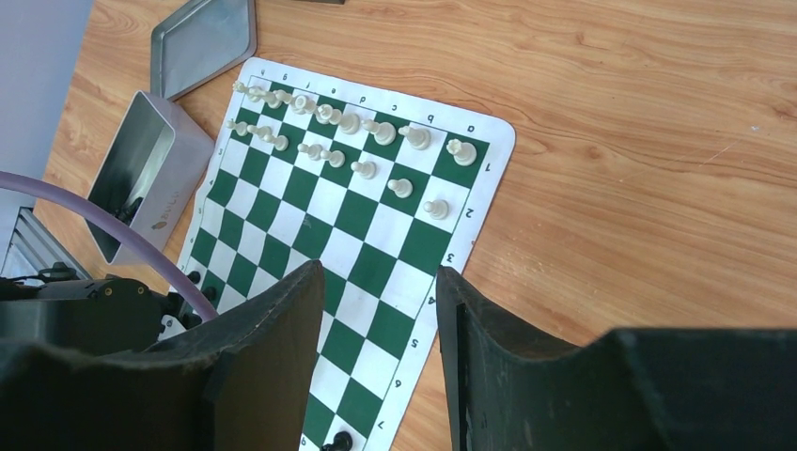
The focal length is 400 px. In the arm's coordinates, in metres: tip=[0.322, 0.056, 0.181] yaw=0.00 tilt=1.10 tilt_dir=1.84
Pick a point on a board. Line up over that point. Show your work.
Board: at (289, 210)
Going straight down, the gripper lands at: (495, 277)
Error right in the image ≈ -0.203 m
Error up in the image ≈ 0.070 m
Image right, in the arm's axes = (cos(yaw), sin(yaw)) = (cos(0.00), sin(0.00)) = (1.000, 0.000)
Image up, in the arm's axes = (-sin(yaw), cos(yaw)) = (0.000, 1.000)
Move = error right × image right + error up × image up = -0.203 × (1.000, 0.000) + 0.070 × (0.000, 1.000) = (-0.203, 0.070) m
Goal = tip + move = (0.322, 0.056) + (-0.203, 0.070) = (0.119, 0.126) m
Length of the move = √((-0.203)² + 0.070²) = 0.215 m
Lined up already (within 0.02 m)? 0.215 ≥ 0.02, so no
